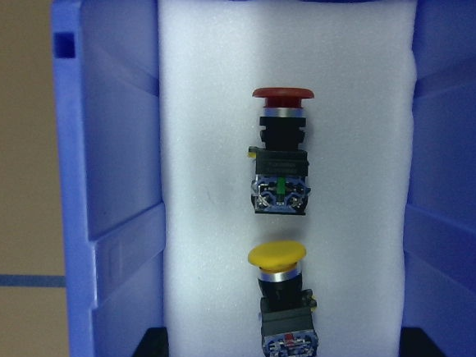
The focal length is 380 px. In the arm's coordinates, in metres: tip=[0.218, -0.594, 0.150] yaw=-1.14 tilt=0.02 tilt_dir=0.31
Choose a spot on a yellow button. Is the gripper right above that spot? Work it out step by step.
Yellow button: at (278, 256)
Going straight down, the gripper lands at: (278, 276)
Gap right in the image ~ 0.000 m
Gap up in the image ~ 0.013 m
Image right, in the arm's axes = (cos(yaw), sin(yaw)) = (cos(-1.14), sin(-1.14)) = (0.418, -0.909)
Image up, in the arm's axes = (-sin(yaw), cos(yaw)) = (0.909, 0.418)
Move = gap right * image right + gap up * image up = 0.000 * (0.418, -0.909) + 0.013 * (0.909, 0.418) = (0.012, 0.005) m
New position = tip + move = (0.218, -0.594) + (0.012, 0.005) = (0.230, -0.589) m
Distance to move = sqrt(0.012**2 + 0.005**2) = 0.013 m
Lined up (within 0.02 m)? 0.013 < 0.02, so yes
